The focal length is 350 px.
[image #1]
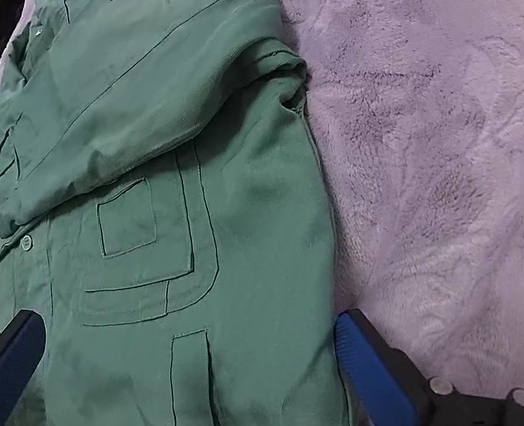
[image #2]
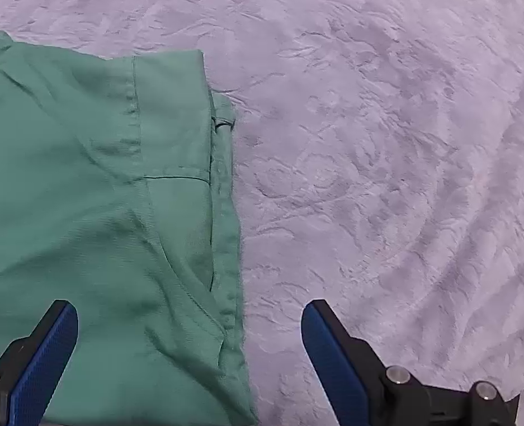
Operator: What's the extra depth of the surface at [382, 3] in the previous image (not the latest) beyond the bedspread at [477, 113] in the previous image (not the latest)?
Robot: 0.023 metres
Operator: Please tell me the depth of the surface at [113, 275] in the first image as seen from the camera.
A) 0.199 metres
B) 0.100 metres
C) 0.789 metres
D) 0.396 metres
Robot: A) 0.199 metres
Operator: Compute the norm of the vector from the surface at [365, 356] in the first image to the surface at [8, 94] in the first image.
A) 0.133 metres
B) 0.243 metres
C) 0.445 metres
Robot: C) 0.445 metres
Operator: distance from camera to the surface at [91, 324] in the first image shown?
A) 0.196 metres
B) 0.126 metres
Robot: A) 0.196 metres
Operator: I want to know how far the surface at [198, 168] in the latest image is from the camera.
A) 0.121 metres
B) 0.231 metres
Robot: B) 0.231 metres
